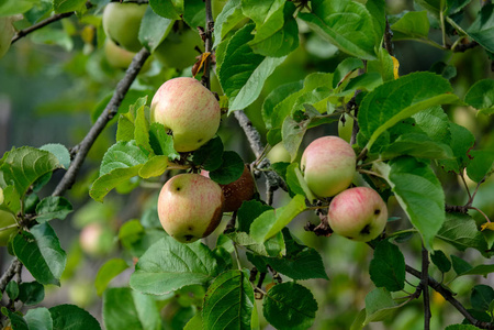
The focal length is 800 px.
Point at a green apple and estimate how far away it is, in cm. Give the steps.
Pixel: (187, 112)
Edges: (166, 81), (206, 141)
Size in pixels = sqrt((206 - 166)^2 + (141 - 81)^2) = 72 px
True size ≈ 6.1 cm
Distance from the camera = focal length * true size / size in pixels = 800 * 6.1 / 72 = 67.8 cm
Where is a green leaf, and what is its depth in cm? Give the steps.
Pixel: (401, 102)
Edges: (359, 123), (447, 80)
Size in pixels = sqrt((447 - 359)^2 + (123 - 80)^2) = 98 px
True size ≈ 7.7 cm
Distance from the camera = focal length * true size / size in pixels = 800 * 7.7 / 98 = 62.9 cm
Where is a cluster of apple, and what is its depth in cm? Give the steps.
Pixel: (194, 189)
Edges: (181, 79), (203, 235)
Size in pixels = sqrt((203 - 181)^2 + (235 - 79)^2) = 158 px
True size ≈ 13.4 cm
Distance from the camera = focal length * true size / size in pixels = 800 * 13.4 / 158 = 67.8 cm
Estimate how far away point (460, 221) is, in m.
0.76
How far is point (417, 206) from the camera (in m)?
0.60
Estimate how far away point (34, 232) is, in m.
0.79
